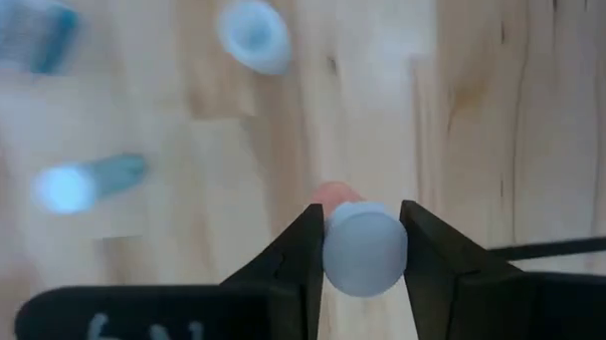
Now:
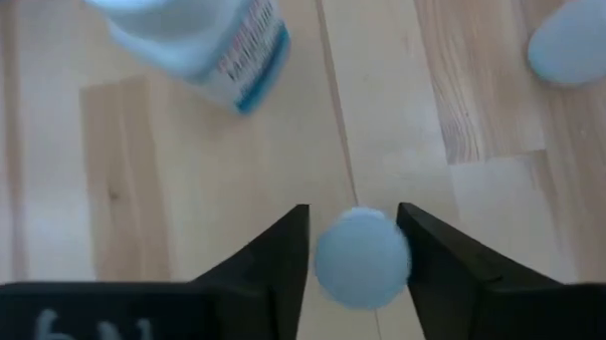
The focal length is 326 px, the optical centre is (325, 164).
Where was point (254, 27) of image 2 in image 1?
[15, 27]
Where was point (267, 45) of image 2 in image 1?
[42, 33]
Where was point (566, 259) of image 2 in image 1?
[258, 183]
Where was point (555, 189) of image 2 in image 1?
[256, 141]
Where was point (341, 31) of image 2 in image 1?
[119, 16]
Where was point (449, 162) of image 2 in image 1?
[192, 120]
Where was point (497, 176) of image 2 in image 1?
[222, 130]
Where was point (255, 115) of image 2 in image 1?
[59, 75]
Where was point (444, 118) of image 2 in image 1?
[190, 89]
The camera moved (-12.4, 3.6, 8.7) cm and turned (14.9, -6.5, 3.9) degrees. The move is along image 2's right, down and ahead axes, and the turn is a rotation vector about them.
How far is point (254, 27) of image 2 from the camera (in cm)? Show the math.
Match in image 1: (15, 27)
Lens distortion: small
With the camera's turn undone = (15, 27) rotated by (-14.9, 6.5, -3.9) degrees = (89, 143)
Disparity in x = 89 − 254 = -165 px
Pixels from centre = 89 − 325 = -236 px
Depth = (focal length × move right − pixels from centre × move ahead) ÷ disparity = (326 × (-12.4) − (-236) × 8.7) ÷ (-165) = (-4042.4 − (-2053.2)) ÷ (-165) = -1989.2 ÷ (-165) = 12.1 cm
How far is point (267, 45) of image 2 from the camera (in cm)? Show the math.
Match in image 1: (42, 33)
Lens distortion: small
With the camera's turn undone = (42, 33) rotated by (-14.9, 6.5, -3.9) degrees = (110, 146)
Disparity in x = 110 − 267 = -157 px
Pixels from centre = 110 − 325 = -215 px
Depth = (focal length × move right − pixels from centre × move ahead) ÷ disparity = (326 × (-12.4) − (-215) × 8.7) ÷ (-157) = (-4042.4 − (-1870.5)) ÷ (-157) = -2171.9 ÷ (-157) = 13.8 cm
